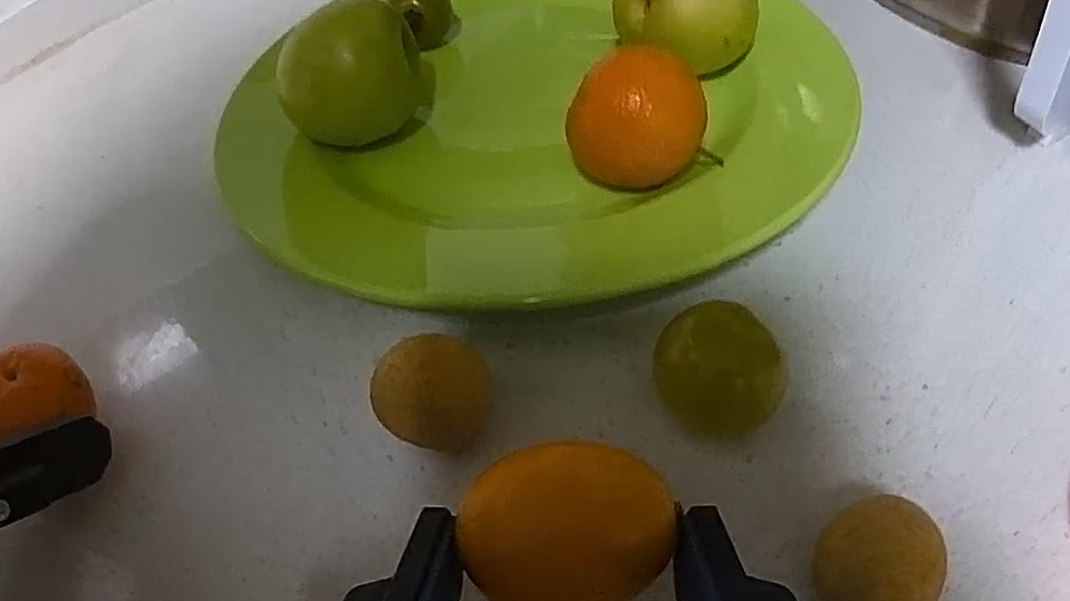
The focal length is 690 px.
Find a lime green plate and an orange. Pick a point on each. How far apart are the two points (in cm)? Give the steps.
Lime green plate: at (474, 210), depth ≈ 19.6 cm
Orange: at (567, 526), depth ≈ 10.7 cm
Offset across the image ≈ 7.3 cm
Depth offset = 19.6 - 10.7 = 8.9 cm
Distance = √(offset across the image² + depth offset²) = √(7.3² + 8.9²) = 11.5 cm
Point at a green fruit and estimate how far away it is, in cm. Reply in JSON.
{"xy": [349, 64], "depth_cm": 18.8}
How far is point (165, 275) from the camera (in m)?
0.20
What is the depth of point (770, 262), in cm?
18.5
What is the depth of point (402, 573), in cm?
9.7
